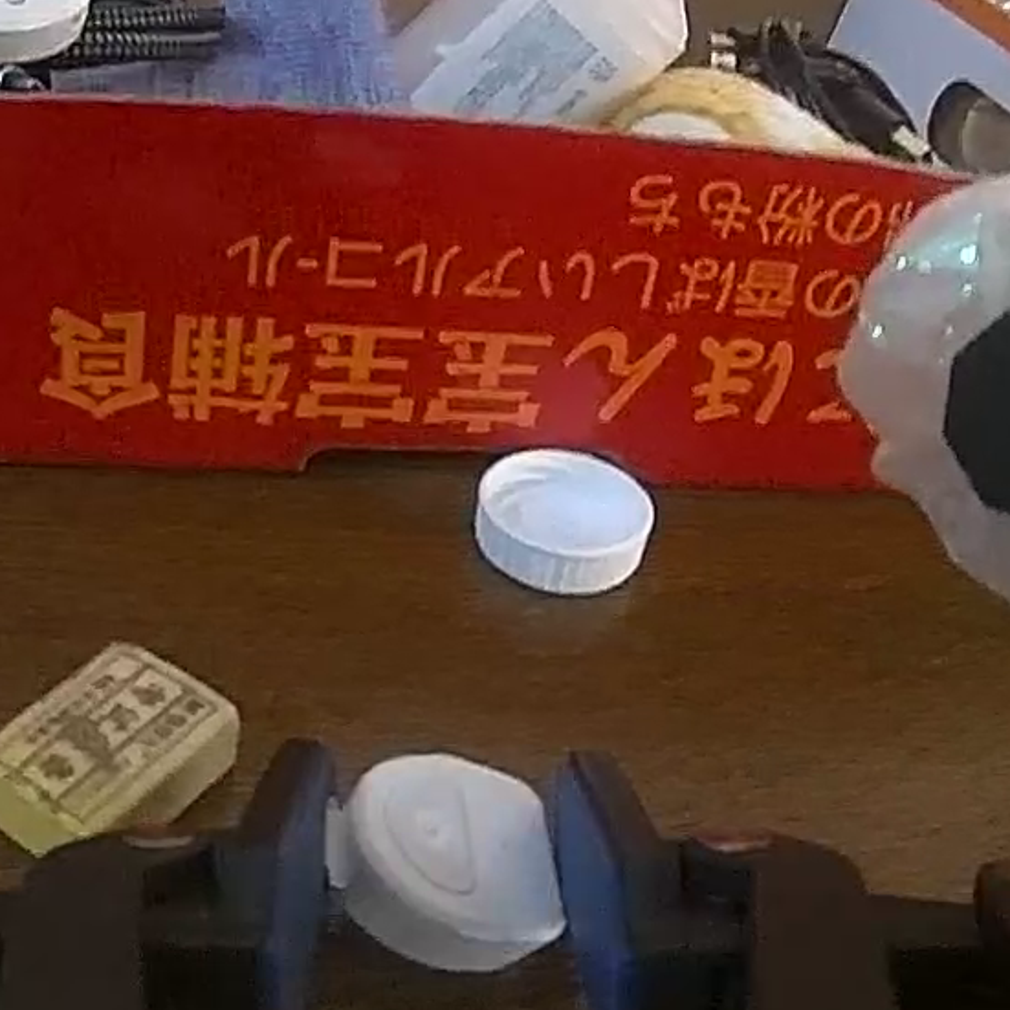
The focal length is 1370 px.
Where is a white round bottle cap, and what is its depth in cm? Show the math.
Position in the image: (563, 519)
Edges: (473, 523), (655, 523)
Size in pixels = 655 - 473 = 182 px
True size ≈ 3.1 cm
Depth = focal length · true size / size in pixels = 1370 · 3.1 / 182 = 23.3 cm
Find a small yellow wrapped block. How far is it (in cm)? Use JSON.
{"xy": [105, 770], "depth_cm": 16.7}
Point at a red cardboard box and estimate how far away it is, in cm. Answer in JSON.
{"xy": [169, 303], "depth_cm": 21.9}
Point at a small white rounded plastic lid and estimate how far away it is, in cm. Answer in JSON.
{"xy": [444, 856], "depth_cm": 13.5}
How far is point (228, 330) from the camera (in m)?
0.223
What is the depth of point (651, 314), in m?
0.232
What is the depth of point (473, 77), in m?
0.271
